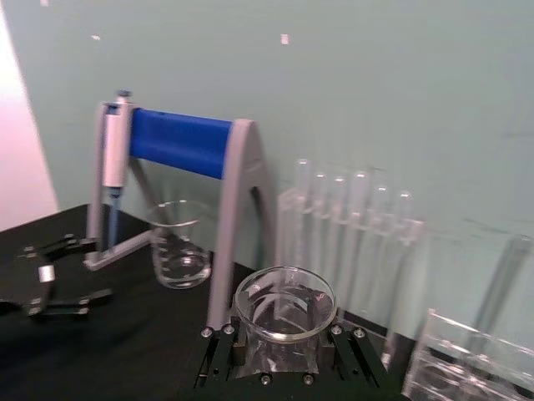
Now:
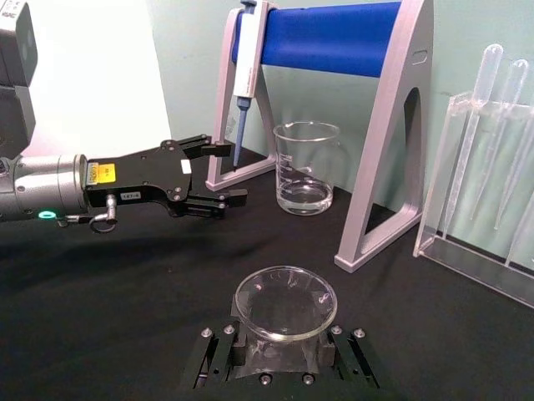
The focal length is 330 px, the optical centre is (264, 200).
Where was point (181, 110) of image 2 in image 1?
[63, 174]
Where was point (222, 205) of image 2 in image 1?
[83, 311]
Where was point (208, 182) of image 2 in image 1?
[88, 262]
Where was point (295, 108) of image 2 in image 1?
[173, 182]
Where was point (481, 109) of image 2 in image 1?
[302, 205]
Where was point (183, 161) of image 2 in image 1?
[44, 268]
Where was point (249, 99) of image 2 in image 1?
[120, 188]
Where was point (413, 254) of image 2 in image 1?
hidden
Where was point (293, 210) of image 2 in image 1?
[173, 285]
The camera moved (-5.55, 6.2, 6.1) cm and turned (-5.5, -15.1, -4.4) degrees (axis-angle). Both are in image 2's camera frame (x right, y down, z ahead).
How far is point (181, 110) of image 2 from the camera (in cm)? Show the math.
Match in image 1: (63, 174)
Lens distortion: small
Corrected for the turn = (63, 174) rotated by (5.5, 15.1, 4.4) degrees = (169, 136)
Disparity in y = 136 - 110 = 26 px
Pixels from centre = 136 - 200 = -64 px
Depth = (focal length * move down - pixels from centre * move ahead) / disparity = (330 * 6.2 - (-64) * 6.1) / 26 = (2046 - (-390.4)) / 26 = 2436.4 / 26 = 93.7 cm
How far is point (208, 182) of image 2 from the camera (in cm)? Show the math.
Match in image 1: (88, 262)
Lens distortion: small
Corrected for the turn = (88, 262) rotated by (5.5, 15.1, 4.4) degrees = (187, 216)
Disparity in y = 216 - 182 = 34 px
Pixels from centre = 216 - 200 = 16 px
Depth = (focal length * move down - pixels from centre * move ahead) / disparity = (330 * 6.2 - 16 * 6.1) / 34 = (2046 - 97.6) / 34 = 1948.4 / 34 = 57.3 cm
